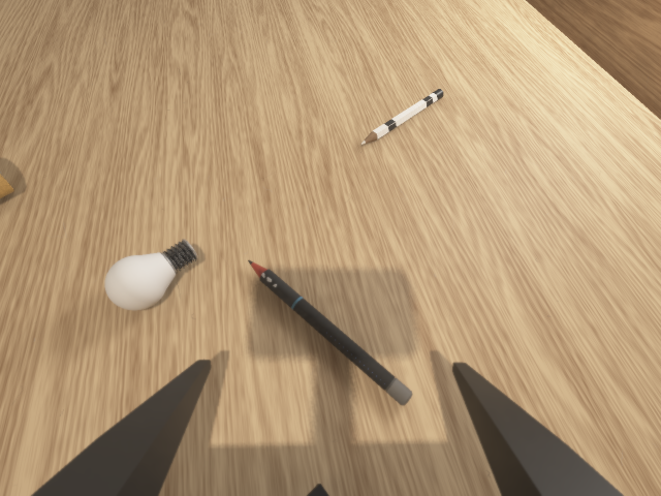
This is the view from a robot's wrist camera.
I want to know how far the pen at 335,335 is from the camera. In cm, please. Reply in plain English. Its depth is about 17.7 centimetres.
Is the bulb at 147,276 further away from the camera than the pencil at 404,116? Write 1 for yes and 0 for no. 0
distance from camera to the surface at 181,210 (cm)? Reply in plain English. Roughly 22.0 centimetres from the viewpoint.
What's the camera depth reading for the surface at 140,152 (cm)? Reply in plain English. 24.4 centimetres or so.
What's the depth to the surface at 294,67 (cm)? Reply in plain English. Somewhere near 32.3 centimetres.
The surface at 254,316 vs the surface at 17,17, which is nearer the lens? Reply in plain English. The surface at 254,316 is closer.
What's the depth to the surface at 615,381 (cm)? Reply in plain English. It's about 18.7 centimetres away.
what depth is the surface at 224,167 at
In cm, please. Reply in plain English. That's 24.4 centimetres.
